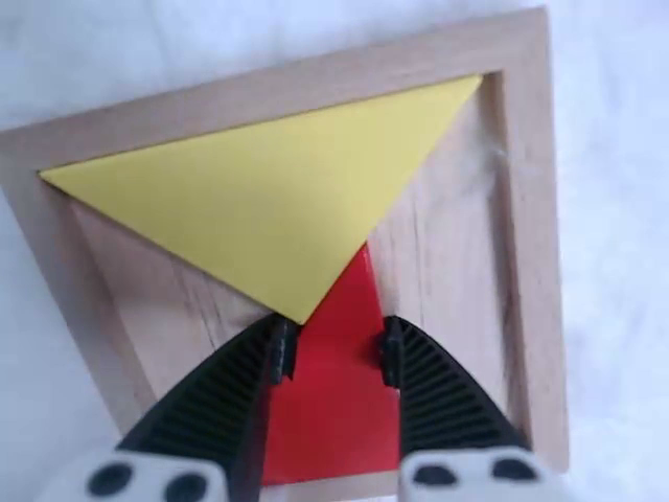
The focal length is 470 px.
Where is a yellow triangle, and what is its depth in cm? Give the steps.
Pixel: (268, 204)
Endpoints: (259, 124), (303, 321)
Span in pixels = sqrt((303 - 259)^2 + (321 - 124)^2) = 202 px
True span ≈ 5.9 cm
Depth = focal length * true span / span in pixels = 470 * 5.9 / 202 = 13.7 cm
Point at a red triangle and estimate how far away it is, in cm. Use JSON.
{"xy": [336, 415], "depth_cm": 16.2}
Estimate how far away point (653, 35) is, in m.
0.110
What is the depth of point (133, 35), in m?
0.117
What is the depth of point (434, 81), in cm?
11.3
